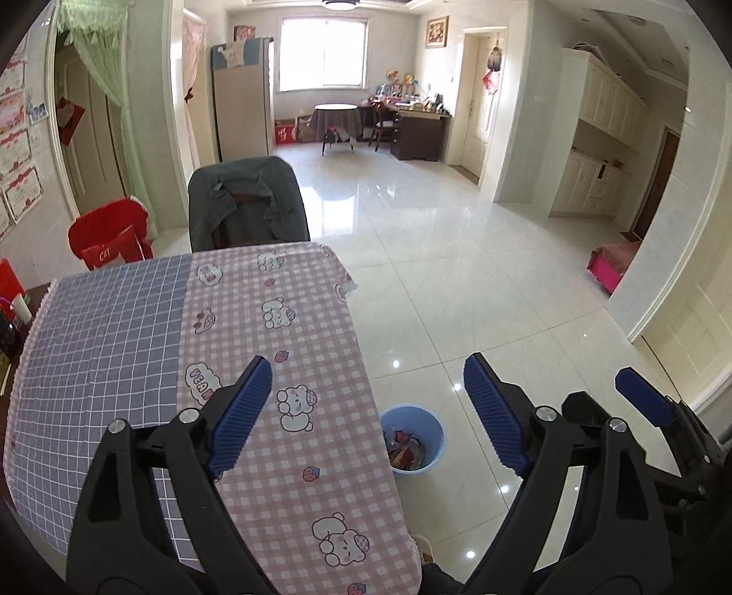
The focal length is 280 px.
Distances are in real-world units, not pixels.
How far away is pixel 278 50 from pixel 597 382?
18.232ft

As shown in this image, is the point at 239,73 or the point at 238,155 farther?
the point at 238,155

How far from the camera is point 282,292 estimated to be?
0.580 metres

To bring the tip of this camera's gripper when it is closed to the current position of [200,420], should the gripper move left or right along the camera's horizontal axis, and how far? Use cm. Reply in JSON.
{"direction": "left", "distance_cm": 5.2}

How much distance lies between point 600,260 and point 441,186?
6.229ft

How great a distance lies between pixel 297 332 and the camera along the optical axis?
506 mm

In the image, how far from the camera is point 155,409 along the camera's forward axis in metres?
0.344

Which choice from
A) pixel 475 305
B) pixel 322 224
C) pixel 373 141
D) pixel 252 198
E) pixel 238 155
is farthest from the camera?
pixel 373 141

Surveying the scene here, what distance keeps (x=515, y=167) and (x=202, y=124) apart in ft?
11.742

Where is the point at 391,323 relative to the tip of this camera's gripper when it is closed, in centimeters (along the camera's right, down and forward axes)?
(12.7, 17.8, 133.4)

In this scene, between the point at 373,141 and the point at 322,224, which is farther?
the point at 373,141

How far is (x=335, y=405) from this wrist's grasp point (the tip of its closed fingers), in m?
0.316

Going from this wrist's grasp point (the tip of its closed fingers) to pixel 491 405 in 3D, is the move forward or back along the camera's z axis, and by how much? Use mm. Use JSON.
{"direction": "back", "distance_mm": 39}

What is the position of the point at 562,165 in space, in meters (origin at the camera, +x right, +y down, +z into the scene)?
(2.148, -1.281, 2.366)

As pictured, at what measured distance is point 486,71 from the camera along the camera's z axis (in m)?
2.673

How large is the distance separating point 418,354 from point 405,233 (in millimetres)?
1113

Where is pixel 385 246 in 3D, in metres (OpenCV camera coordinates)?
(0.131, -0.258, 2.011)

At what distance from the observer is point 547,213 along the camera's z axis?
9.021ft

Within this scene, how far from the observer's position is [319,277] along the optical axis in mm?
623

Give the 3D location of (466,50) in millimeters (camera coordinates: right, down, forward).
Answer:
(1302, -3055, 2610)

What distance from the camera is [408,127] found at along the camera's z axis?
3.399 m

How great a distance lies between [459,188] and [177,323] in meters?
3.163

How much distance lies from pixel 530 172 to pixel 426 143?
153.8 centimetres

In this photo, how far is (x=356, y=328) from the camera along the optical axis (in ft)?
4.681

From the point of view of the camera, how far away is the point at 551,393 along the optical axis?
44.63 inches

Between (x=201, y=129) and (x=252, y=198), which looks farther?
(x=201, y=129)

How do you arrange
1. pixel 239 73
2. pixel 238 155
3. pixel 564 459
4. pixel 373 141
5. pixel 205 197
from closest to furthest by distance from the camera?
1. pixel 564 459
2. pixel 205 197
3. pixel 239 73
4. pixel 238 155
5. pixel 373 141
